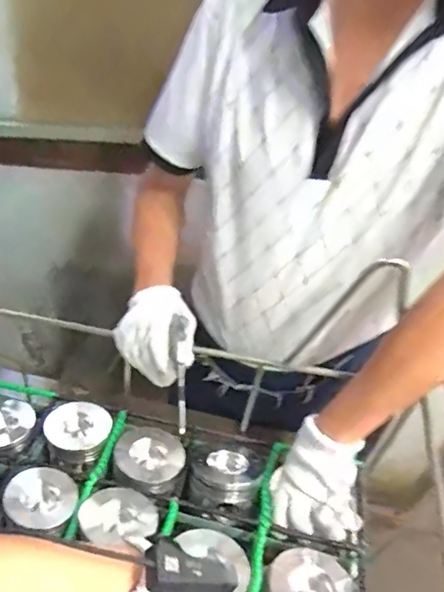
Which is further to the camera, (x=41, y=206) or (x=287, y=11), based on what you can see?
(x=41, y=206)

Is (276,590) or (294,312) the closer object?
(276,590)

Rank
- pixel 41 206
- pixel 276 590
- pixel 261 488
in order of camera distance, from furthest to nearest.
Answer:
pixel 41 206
pixel 261 488
pixel 276 590

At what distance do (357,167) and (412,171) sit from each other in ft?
0.183

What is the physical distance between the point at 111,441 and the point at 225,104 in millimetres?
494

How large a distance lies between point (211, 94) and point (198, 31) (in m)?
0.070

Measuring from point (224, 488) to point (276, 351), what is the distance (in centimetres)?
21.9

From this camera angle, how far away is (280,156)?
2.202 feet

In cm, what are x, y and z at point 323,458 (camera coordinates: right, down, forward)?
(13.1, 22.5, 65.0)

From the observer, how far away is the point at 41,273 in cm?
128.8

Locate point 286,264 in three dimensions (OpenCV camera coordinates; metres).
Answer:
(0.075, -0.027, 0.708)

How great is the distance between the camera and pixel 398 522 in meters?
1.570

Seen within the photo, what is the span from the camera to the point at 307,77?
0.649 meters

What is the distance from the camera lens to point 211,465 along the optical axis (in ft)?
2.442

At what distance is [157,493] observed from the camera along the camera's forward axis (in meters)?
0.685

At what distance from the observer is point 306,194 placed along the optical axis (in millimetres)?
679

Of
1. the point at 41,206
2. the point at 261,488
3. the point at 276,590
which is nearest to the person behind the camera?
the point at 276,590

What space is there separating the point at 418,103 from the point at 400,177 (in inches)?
2.75

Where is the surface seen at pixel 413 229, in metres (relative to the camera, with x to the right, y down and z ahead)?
(0.212, -0.059, 0.682)

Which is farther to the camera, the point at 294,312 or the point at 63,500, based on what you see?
the point at 294,312

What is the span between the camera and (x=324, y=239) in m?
0.683

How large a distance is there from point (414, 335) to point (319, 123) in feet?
0.868

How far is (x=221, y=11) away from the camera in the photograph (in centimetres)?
68.3
